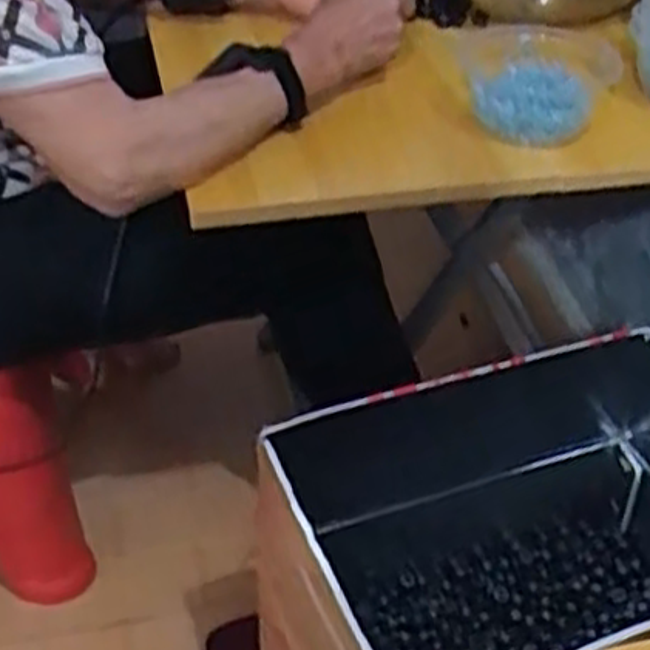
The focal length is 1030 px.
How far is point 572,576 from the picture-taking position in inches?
39.36

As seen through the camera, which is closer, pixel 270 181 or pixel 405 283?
pixel 270 181

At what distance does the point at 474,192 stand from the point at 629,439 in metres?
0.31

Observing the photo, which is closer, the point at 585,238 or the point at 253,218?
the point at 253,218

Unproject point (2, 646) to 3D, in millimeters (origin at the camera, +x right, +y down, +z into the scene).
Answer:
(-322, 322, 1050)

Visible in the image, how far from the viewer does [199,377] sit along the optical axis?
1360 millimetres

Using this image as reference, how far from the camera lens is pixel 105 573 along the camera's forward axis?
3.682ft

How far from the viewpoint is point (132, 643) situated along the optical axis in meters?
1.07

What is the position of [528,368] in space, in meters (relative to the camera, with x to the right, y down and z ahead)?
(0.172, 0.036, 0.860)

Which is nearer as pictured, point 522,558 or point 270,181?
point 270,181

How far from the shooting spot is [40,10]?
0.71m

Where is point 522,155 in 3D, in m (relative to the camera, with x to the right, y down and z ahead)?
(0.170, -0.146, 0.882)

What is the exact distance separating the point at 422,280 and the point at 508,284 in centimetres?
41.3

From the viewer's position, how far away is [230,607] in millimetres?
1101

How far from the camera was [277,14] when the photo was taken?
1.08 m

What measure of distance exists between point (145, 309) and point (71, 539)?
32.3 cm

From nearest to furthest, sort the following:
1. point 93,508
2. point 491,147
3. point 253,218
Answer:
point 253,218, point 491,147, point 93,508

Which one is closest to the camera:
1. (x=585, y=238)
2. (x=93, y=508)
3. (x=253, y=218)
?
(x=253, y=218)

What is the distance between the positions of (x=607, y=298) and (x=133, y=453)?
656 millimetres

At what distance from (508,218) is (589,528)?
1.047 ft

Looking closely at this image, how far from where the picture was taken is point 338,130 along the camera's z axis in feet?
2.93

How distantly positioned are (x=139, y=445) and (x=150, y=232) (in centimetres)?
58.1

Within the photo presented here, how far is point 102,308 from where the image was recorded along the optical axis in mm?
829
